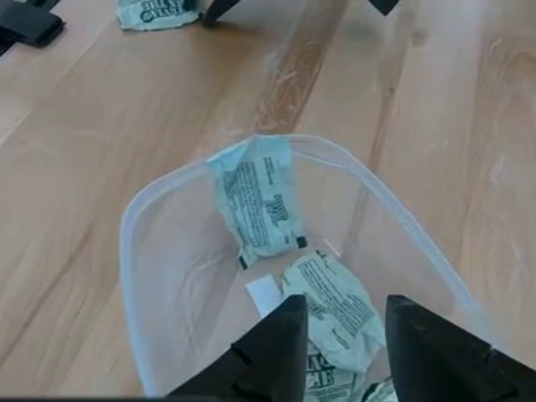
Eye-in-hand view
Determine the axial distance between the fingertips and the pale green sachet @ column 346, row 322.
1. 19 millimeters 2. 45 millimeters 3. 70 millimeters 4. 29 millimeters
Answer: 2. 45 millimeters
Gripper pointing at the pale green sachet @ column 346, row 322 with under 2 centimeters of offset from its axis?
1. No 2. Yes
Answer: 1. No
